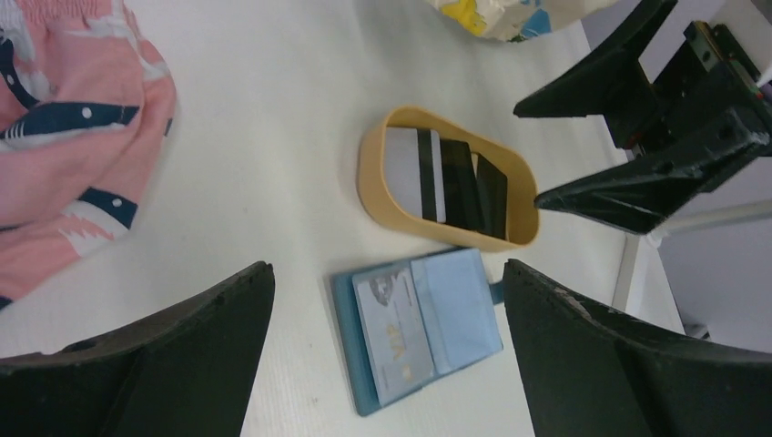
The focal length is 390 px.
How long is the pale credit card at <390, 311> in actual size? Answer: Approximately 9.6 cm.
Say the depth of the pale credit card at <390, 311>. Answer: About 30.6 cm from the camera.
